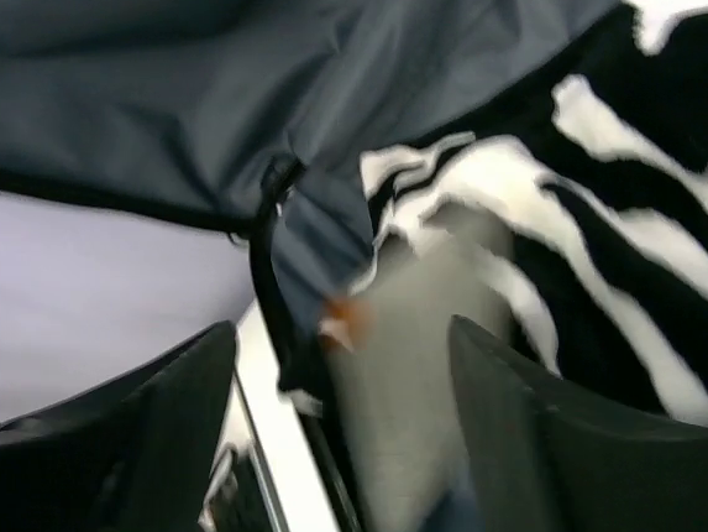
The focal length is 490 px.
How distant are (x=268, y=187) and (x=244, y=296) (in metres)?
0.245

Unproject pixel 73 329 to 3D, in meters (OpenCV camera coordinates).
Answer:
(-0.345, 0.078, 0.600)

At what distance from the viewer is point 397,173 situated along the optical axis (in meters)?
0.411

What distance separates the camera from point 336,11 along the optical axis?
0.414 m

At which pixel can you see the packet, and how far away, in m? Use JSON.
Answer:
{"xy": [419, 373], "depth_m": 0.271}

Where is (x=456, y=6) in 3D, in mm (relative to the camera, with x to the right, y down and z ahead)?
(80, -202, 377)

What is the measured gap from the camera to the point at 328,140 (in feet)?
1.356

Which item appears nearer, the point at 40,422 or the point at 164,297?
the point at 40,422

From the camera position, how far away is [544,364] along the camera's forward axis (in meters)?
0.238

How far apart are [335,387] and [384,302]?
0.201 ft

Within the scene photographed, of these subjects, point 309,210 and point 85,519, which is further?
point 309,210

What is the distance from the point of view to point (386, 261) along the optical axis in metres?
0.339

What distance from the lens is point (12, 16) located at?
346 millimetres

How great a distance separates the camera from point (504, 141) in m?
0.307

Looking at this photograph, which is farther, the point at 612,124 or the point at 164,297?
the point at 164,297

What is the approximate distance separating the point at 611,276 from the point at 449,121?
0.223 metres

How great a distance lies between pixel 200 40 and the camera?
40.5 cm

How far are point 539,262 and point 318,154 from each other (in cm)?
22.8
